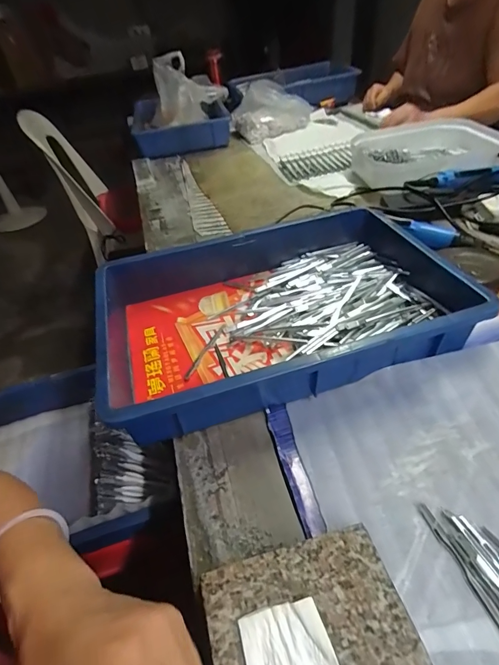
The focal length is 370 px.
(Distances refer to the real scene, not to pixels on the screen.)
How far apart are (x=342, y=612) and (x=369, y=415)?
188 mm

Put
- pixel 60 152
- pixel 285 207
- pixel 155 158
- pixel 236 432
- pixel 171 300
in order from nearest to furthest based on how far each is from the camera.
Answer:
pixel 236 432 < pixel 171 300 < pixel 285 207 < pixel 155 158 < pixel 60 152

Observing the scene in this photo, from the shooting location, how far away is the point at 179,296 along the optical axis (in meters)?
0.59

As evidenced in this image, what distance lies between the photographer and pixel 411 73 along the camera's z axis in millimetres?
1200

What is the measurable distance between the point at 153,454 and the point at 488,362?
0.44 m

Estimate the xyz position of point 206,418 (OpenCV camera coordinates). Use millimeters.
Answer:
(-46, 91, 390)

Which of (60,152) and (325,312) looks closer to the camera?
(325,312)

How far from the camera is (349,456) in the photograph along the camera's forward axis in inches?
14.43

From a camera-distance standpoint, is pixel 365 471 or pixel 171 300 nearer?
pixel 365 471

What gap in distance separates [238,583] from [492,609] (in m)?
0.18

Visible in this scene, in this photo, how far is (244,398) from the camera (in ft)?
1.25

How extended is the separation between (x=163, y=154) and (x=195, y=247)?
790mm

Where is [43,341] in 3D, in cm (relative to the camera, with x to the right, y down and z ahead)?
(-101.1, 4.6, 181.8)

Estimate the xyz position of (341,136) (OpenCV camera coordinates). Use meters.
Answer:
(0.280, -0.596, 1.153)

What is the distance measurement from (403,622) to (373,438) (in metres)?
0.16

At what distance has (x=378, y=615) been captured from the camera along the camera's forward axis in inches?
9.89

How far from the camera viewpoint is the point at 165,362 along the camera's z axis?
48.2 centimetres

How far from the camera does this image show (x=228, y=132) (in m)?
1.20

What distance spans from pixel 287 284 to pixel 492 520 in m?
0.37

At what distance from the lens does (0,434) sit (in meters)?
0.64

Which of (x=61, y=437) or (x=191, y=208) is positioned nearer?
(x=61, y=437)

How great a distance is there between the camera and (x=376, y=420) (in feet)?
1.29

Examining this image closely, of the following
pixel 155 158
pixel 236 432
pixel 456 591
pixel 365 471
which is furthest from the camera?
pixel 155 158
